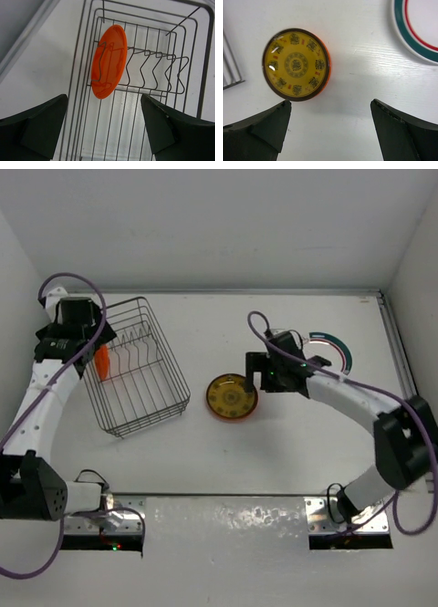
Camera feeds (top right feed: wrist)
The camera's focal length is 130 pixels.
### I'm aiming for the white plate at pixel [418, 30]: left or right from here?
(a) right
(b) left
(a) right

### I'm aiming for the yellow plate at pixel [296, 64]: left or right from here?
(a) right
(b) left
(b) left

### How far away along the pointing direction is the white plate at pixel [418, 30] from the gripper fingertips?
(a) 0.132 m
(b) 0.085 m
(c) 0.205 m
(a) 0.132 m

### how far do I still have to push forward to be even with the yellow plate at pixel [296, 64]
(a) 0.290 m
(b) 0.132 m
(b) 0.132 m

